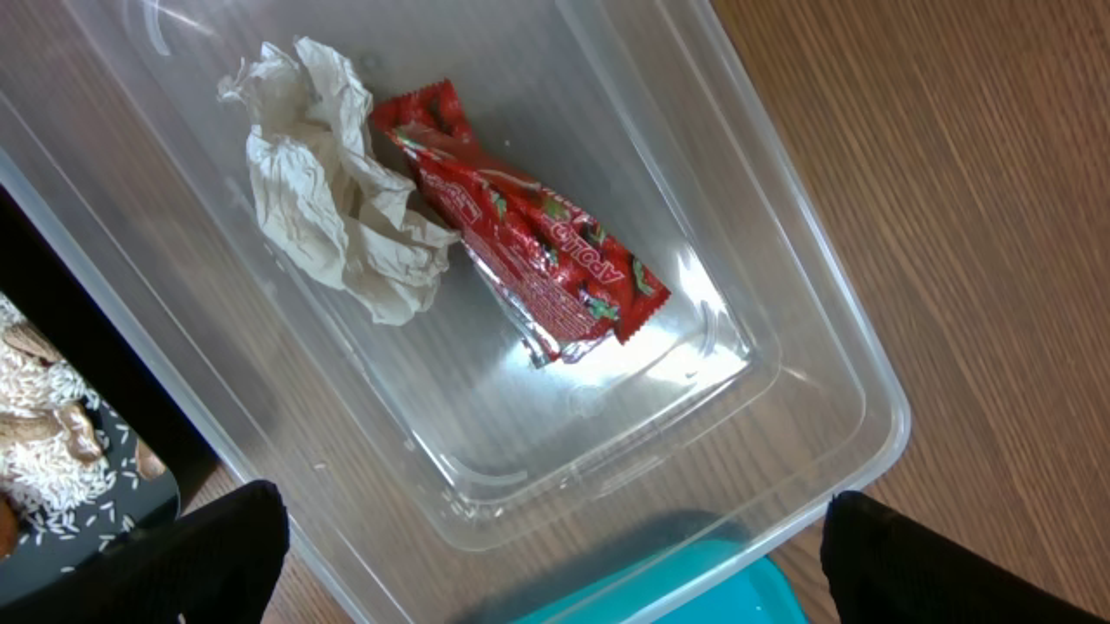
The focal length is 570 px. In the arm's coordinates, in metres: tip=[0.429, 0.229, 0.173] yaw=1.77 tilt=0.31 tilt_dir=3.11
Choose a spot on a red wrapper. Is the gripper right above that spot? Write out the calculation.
Red wrapper: pixel (580, 293)
Spot straight below the gripper: (530, 336)
Error right in the picture ≈ 0.019 m
Error up in the picture ≈ 0.021 m
Picture right, in the arm's axes = (cos(yaw), sin(yaw)) = (cos(1.77), sin(1.77)) = (-0.198, 0.980)
Picture up, in the arm's axes = (-sin(yaw), cos(yaw)) = (-0.980, -0.198)
Move = error right × picture right + error up × picture up = 0.019 × (-0.198, 0.980) + 0.021 × (-0.980, -0.198) = (-0.024, 0.014) m
Goal = tip + move = (0.429, 0.229) + (-0.024, 0.014) = (0.405, 0.243) m
Distance to move = √((-0.024)² + 0.014²) = 0.028 m
Lined up (within 0.02 m)? 0.028 ≥ 0.02, so no
